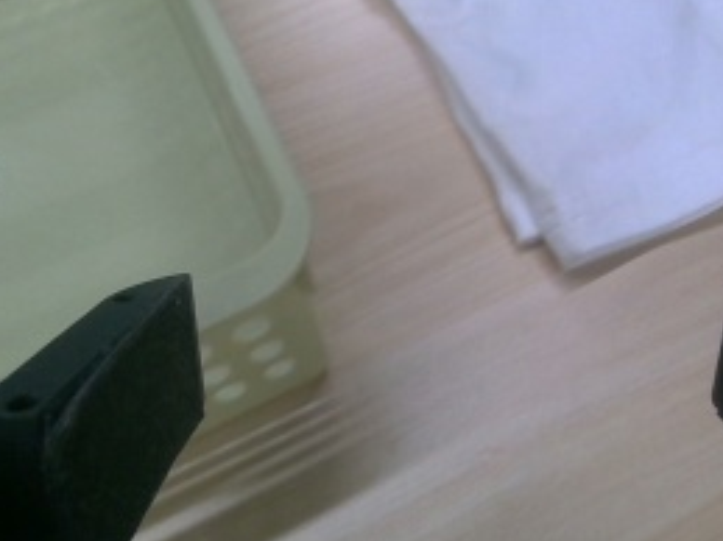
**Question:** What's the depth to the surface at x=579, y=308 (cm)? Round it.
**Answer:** 20cm

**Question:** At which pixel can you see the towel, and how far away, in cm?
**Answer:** x=654, y=65, 23cm

